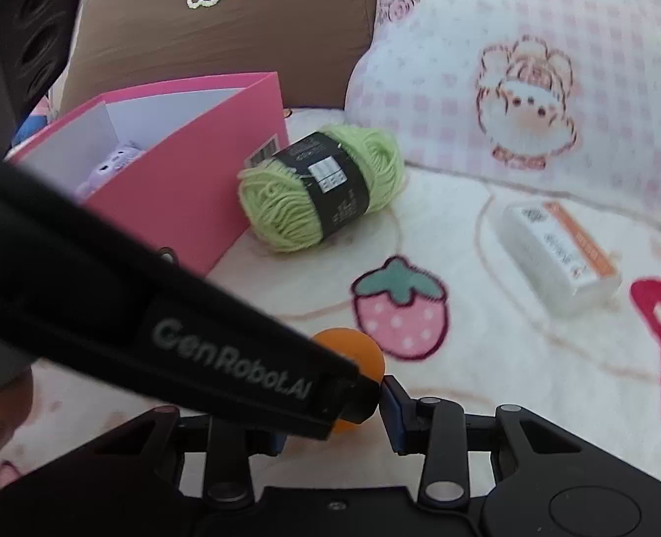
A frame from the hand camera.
Operator: Point to a pink box, then give the depth in cm.
Robot: (191, 180), 23.0 centimetres
